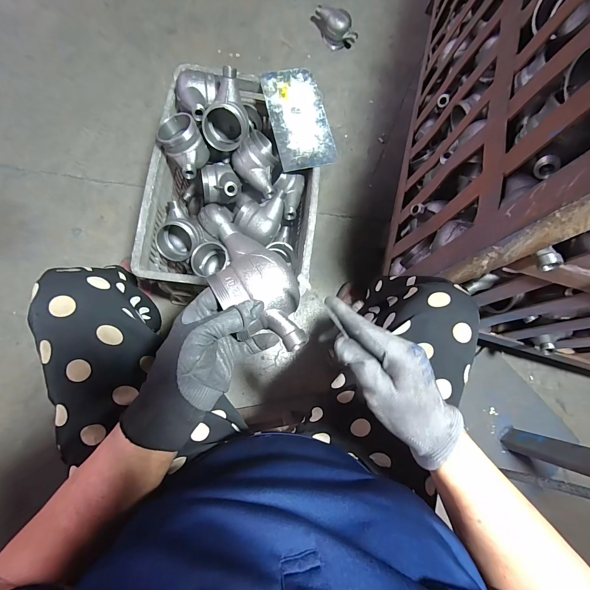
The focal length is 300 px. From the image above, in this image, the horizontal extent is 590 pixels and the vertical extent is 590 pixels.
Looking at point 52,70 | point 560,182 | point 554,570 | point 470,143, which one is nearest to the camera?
point 554,570

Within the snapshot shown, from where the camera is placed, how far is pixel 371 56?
1201mm

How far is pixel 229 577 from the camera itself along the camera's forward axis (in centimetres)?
17.4

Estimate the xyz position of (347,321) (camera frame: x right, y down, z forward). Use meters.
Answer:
(0.049, 0.025, 0.287)

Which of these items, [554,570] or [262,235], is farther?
[262,235]

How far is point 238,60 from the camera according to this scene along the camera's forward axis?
1143 millimetres

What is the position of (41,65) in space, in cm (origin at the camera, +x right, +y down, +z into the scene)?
(-92.4, -83.5, 109.9)

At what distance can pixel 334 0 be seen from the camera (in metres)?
1.25

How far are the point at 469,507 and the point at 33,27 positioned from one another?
1.87 meters

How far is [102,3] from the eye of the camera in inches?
46.26

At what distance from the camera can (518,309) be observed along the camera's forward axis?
0.64m

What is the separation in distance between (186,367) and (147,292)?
0.71 metres

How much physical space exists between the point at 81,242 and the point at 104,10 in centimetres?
95.3

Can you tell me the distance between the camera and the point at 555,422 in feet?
2.93

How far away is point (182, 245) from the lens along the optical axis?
741 millimetres

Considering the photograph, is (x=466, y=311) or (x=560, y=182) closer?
(x=560, y=182)

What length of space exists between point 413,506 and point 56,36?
174.9 centimetres

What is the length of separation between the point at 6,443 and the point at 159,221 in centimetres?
72.9

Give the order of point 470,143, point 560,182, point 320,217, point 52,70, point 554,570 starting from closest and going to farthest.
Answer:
1. point 554,570
2. point 560,182
3. point 470,143
4. point 320,217
5. point 52,70

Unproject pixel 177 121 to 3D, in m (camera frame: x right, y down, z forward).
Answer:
(-0.254, -0.372, 0.651)

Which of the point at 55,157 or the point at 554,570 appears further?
the point at 55,157

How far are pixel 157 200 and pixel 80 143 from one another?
25.79 inches

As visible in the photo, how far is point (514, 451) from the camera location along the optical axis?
0.83 metres
